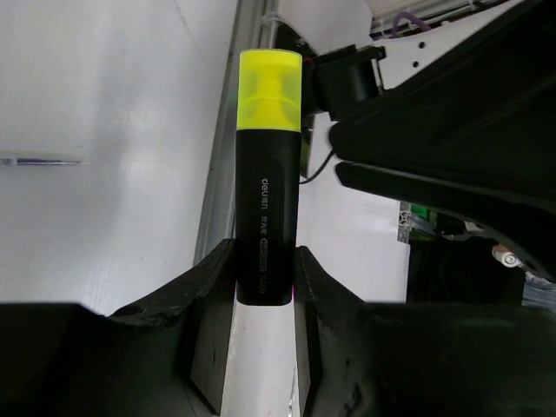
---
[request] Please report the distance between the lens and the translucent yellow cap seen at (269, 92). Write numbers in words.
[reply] Fourteen centimetres.
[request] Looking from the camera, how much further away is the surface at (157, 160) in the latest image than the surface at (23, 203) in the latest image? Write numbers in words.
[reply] Nine centimetres.
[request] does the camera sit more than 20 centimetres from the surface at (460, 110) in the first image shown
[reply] No.
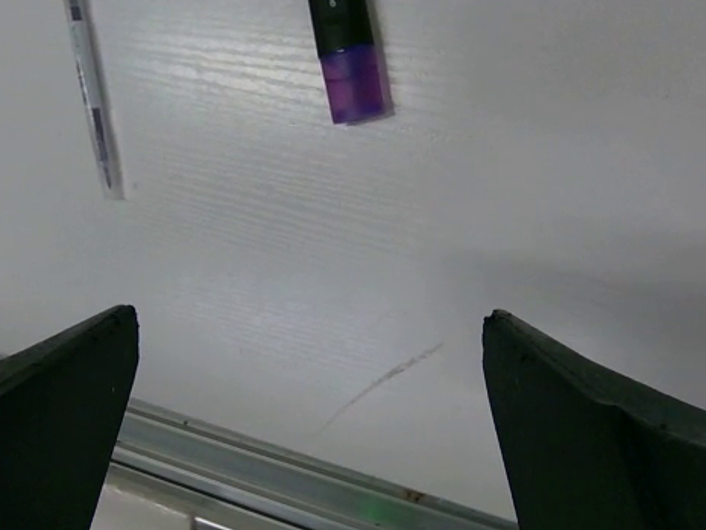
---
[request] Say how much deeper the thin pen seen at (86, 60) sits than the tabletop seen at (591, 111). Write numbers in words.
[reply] Six centimetres.
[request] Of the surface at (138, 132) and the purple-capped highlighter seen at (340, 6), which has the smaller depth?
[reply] The purple-capped highlighter seen at (340, 6).
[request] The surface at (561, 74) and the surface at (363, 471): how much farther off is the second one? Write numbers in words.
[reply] Eight centimetres.
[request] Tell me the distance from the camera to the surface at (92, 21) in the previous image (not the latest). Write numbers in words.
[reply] Twenty-nine centimetres.
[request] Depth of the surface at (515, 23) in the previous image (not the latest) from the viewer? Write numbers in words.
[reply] Ten centimetres.
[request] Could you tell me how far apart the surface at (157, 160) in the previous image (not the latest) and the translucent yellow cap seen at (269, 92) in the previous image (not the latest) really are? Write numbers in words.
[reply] Twenty-four centimetres.
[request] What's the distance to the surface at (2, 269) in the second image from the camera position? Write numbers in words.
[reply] Thirty-nine centimetres.
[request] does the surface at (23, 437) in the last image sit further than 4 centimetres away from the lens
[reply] Yes.
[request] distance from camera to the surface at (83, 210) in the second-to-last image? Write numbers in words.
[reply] Twenty-nine centimetres.
